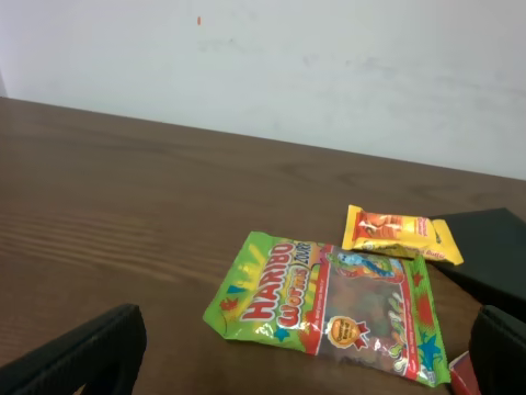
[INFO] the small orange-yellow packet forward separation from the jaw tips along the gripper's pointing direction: 25cm
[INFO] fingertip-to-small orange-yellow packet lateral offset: right by 10cm
